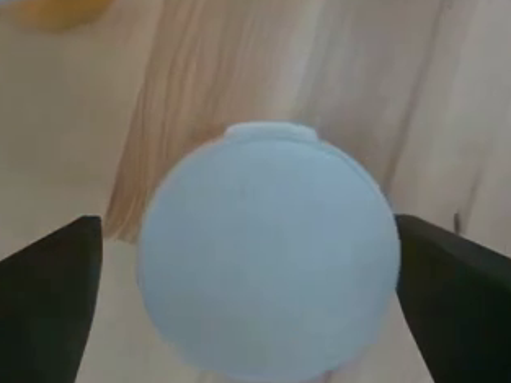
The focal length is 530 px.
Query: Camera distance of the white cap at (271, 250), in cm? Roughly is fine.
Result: 9 centimeters.
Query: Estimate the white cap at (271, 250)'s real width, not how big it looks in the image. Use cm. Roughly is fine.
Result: 4 centimeters.
